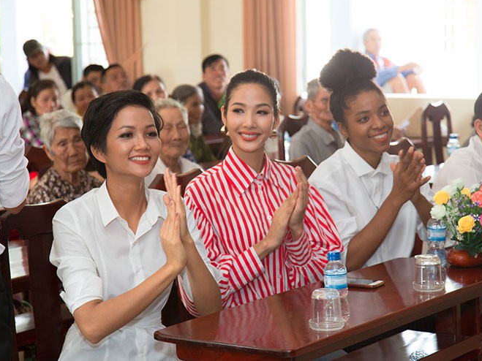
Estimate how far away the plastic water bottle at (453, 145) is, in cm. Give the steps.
Edges: (457, 133), (447, 155)
True size ≈ 15.7 cm
Size in the image = √((457 − 447)² + (155 − 133)²) = 24 px
Focal length ≈ 790 px
Distance from the camera = focal length × true size / size in the image = 790 × 15.7 / 24 = 516.8 cm
